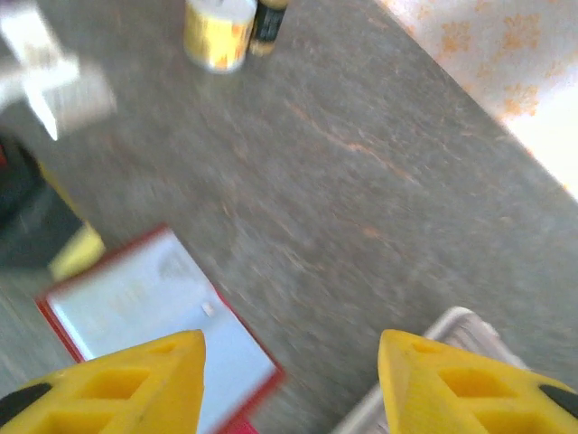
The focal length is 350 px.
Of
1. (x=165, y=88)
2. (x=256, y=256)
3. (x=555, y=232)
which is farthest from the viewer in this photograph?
(x=555, y=232)

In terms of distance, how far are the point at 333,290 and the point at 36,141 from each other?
0.291 m

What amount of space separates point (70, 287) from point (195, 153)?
0.161 metres

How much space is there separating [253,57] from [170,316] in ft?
1.078

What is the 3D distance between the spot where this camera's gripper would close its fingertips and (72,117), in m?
0.181

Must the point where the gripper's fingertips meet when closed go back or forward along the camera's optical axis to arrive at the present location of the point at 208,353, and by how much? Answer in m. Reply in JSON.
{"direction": "forward", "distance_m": 0.164}

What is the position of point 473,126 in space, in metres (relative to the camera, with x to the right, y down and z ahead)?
(0.269, -0.131, 0.522)

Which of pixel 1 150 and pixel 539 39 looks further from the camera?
pixel 539 39

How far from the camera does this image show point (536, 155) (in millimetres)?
539

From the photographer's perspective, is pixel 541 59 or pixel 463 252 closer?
pixel 463 252

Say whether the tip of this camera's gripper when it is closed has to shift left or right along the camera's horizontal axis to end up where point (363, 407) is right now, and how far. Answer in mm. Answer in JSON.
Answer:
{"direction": "right", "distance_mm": 49}

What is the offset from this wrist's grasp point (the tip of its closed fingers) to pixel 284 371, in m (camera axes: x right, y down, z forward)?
(-0.007, 0.088, 0.183)

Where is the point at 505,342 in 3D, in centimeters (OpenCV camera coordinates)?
(21.6, 13.0, 35.5)

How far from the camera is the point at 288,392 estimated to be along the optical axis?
270 mm

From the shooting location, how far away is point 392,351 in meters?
0.082

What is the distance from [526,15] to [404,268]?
409 millimetres

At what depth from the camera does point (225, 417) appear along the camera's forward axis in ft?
0.794

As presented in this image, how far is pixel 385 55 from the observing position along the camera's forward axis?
0.537m

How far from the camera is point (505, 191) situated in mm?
472

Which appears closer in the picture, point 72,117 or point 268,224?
point 72,117

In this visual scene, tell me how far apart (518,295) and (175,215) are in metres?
0.376

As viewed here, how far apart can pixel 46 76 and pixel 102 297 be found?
0.148 metres

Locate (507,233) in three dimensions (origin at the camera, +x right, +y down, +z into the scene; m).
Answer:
(0.266, 0.024, 0.434)

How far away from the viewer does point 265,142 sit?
381 millimetres

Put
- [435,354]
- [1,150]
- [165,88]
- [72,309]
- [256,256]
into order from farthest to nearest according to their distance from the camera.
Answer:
1. [165,88]
2. [256,256]
3. [72,309]
4. [1,150]
5. [435,354]

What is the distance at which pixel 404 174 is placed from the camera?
425 mm

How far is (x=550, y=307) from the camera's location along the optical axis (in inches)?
15.67
